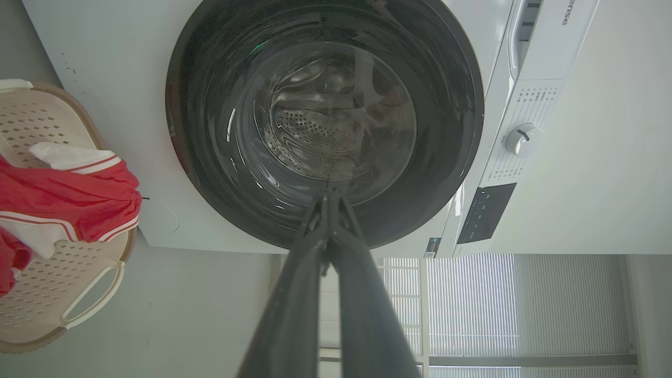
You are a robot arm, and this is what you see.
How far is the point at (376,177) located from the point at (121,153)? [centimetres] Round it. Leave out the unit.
50
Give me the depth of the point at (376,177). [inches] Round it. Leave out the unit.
20
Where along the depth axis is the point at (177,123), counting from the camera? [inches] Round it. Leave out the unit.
16
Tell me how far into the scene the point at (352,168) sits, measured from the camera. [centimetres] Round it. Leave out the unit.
53
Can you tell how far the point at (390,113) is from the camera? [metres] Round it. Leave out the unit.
0.44
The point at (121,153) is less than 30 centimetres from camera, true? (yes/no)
No
